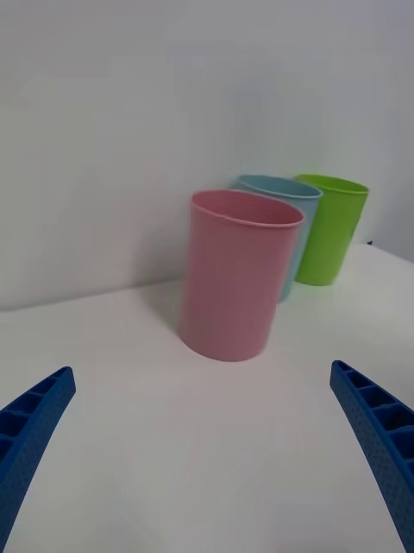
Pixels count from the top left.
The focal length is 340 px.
[request] Is the pink bin at (239, 257) thinner than 0.3 m across? True or false?
[reply] true
[request] State which way the light blue bin at (306, 199) must move sideways for it to be horizontally centred in the photo.
[reply] left
[request] Looking through the camera, how would the light blue bin at (306, 199) have to move, left/right, up/down and forward/back, to end up at the pink bin at (239, 257)? Report lengths in m.
[reply] left: 0.13, down: 0.11, back: 0.15
